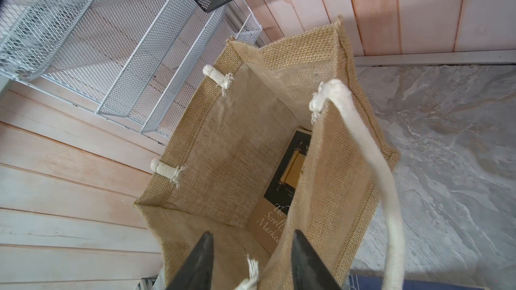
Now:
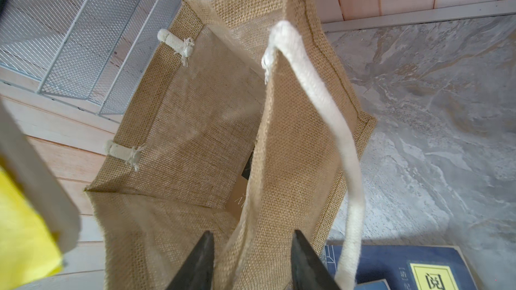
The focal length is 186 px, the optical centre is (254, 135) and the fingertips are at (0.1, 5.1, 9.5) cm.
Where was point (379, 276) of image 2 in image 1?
out of view
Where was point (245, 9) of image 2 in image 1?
[289, 57]
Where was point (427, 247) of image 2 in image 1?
[456, 286]
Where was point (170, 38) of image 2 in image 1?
[214, 72]
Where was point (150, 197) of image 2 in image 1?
[185, 213]
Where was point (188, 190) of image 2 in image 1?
[216, 208]
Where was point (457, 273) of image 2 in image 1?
out of view
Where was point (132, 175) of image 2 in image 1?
[173, 191]
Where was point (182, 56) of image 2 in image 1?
[222, 88]
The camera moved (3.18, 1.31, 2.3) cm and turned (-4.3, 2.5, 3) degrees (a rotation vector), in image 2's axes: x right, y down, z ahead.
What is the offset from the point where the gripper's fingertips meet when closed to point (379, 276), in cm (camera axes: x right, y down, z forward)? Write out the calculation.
Same point in image 1: out of view, so can't triangulate
Depth ~ 20.5 cm
Right of the camera ~ 13.8 cm
Down from the camera ~ 14.5 cm
From the fingertips = (right, down, depth) - fingertips = (13.8, 14.5, 20.5) - (0.1, 5.1, 9.5) = (13.7, 9.4, 11.0) cm
Between the fingers? no
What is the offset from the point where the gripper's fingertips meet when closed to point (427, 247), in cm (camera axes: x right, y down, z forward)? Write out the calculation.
Same point in image 1: (456, 286)
Lens distortion: small
Without the rotation = (456, 286) rotated by (4.3, -2.5, -3) degrees = (436, 249)
Disparity in x = 436 - 427 = 9 px, too small to triangulate
Depth ~ 19.2 cm
Right of the camera ~ 17.9 cm
Down from the camera ~ 10.8 cm
From the fingertips = (right, down, depth) - fingertips = (17.9, 10.8, 19.2) - (0.1, 5.1, 9.5) = (17.8, 5.7, 9.7) cm
Between the fingers? no
